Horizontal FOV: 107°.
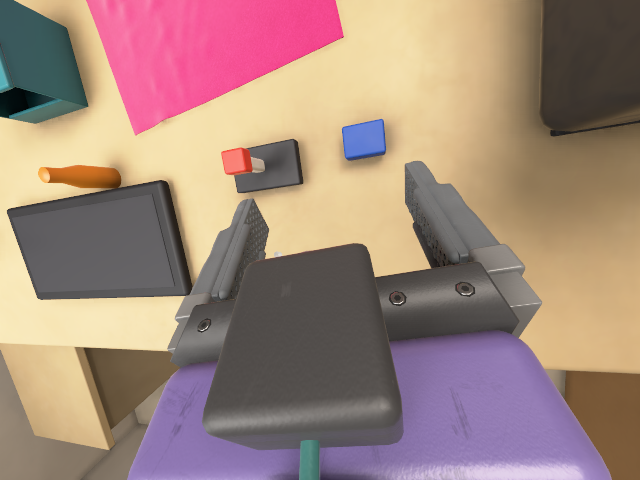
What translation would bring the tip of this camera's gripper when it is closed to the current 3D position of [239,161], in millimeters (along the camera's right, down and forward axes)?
(-95, -60, 105)

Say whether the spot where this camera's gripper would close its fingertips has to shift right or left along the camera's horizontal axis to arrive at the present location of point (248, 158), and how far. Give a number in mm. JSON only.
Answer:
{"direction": "left", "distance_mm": 87}

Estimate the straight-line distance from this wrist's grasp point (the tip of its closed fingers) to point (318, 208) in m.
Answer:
0.190

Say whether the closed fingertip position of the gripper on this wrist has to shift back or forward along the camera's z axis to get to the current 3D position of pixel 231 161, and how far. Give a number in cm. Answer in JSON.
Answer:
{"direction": "forward", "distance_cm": 10.7}

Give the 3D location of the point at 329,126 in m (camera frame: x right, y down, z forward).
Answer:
(0.013, -0.152, 0.319)

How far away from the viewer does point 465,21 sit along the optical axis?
0.263 metres

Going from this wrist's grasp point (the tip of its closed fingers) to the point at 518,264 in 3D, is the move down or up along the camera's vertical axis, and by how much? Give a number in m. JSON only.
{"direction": "down", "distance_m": 0.034}

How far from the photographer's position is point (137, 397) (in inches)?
47.67

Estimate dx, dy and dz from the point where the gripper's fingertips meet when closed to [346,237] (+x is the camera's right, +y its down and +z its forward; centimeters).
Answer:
(3.2, 2.3, 18.7)

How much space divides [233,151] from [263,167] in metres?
0.058

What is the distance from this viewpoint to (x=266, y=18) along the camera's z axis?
1.018 feet

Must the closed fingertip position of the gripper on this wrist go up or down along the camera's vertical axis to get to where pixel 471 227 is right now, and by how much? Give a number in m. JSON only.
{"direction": "down", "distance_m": 0.022}

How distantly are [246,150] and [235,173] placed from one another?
0.028 metres

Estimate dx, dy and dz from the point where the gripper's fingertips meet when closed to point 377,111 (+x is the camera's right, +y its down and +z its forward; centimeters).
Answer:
(6.6, -13.6, 14.5)

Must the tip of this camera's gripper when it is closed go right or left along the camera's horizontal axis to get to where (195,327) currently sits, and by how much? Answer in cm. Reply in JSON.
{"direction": "left", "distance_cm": 4.7}

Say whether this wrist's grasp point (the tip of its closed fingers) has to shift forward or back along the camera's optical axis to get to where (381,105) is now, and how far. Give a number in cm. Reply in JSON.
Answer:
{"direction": "forward", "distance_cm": 14.3}

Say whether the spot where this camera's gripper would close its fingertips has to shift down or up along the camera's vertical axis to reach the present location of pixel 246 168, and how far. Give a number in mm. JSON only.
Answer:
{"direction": "up", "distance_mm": 53}

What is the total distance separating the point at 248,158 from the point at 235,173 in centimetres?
2.2

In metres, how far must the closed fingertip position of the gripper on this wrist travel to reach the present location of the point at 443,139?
0.219

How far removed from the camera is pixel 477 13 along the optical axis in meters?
0.259
